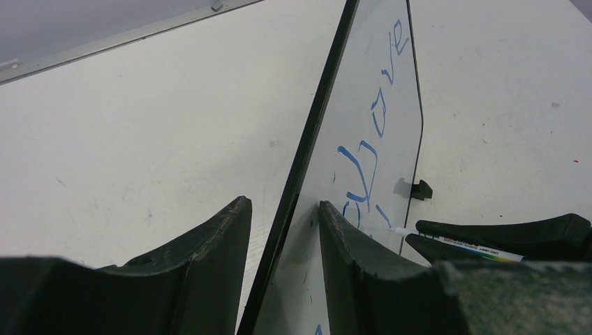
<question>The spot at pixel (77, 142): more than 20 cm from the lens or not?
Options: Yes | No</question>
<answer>Yes</answer>
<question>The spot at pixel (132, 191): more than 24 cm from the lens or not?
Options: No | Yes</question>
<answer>Yes</answer>
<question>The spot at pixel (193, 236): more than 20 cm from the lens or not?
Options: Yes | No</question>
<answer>No</answer>
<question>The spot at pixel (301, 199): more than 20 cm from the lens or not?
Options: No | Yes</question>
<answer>No</answer>
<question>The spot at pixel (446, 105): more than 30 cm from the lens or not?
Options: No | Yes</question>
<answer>Yes</answer>
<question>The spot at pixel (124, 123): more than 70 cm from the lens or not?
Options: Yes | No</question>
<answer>No</answer>
